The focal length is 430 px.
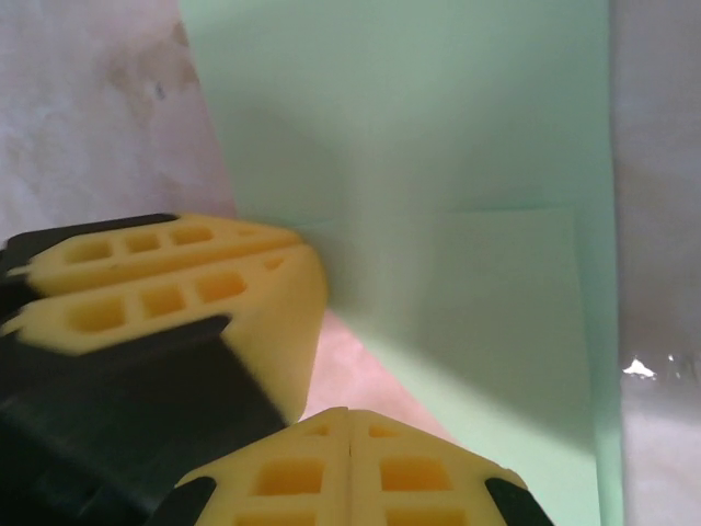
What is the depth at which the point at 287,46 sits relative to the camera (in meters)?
0.100

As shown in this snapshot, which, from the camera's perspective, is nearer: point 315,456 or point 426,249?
point 315,456

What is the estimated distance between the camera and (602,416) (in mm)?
91

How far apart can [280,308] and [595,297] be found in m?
0.063

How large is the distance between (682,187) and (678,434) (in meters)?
0.049

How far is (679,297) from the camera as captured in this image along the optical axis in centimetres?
7.7

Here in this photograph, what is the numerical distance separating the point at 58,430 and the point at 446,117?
0.086 meters

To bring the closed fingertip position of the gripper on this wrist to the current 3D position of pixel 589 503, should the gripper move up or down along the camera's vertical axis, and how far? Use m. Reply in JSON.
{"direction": "down", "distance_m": 0.020}

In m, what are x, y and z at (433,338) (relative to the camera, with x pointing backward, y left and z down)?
(-0.107, -0.020, 0.017)

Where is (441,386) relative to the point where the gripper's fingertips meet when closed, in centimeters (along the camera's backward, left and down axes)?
(-1.7, -2.3, -0.5)

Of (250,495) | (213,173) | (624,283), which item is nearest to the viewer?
(250,495)

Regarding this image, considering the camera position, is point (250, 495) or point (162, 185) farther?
point (162, 185)

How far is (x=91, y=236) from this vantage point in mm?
101

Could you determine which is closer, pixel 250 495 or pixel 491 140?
pixel 250 495

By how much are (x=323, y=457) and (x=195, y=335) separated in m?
0.030

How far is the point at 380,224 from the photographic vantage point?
104mm

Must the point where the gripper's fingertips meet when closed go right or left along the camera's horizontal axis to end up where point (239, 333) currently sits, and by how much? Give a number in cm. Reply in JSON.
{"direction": "left", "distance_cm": 2.1}

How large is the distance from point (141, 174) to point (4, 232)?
13.5cm

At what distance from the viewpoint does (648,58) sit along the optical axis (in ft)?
0.222

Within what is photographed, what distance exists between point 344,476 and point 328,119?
7.6 cm

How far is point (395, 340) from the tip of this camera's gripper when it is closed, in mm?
28

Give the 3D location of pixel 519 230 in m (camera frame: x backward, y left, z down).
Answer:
(-0.087, -0.034, -0.008)

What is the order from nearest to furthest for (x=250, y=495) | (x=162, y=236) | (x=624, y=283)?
(x=250, y=495), (x=624, y=283), (x=162, y=236)

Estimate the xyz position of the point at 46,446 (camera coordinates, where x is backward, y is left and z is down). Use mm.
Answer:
(-62, 44, 26)

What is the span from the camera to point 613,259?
0.080 metres

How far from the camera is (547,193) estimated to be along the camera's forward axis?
0.082 metres

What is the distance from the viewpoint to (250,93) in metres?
0.110
